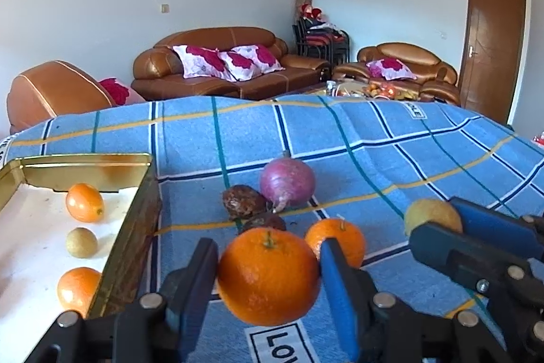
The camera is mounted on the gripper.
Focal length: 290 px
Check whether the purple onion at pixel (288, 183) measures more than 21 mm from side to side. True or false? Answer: true
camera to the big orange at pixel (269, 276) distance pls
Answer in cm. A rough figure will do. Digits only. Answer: 10
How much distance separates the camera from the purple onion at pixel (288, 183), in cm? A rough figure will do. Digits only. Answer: 25
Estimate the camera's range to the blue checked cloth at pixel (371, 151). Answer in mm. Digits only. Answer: 352
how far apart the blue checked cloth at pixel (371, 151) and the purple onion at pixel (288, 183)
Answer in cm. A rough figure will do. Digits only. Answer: 16
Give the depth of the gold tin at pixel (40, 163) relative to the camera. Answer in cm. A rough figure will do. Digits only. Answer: 25
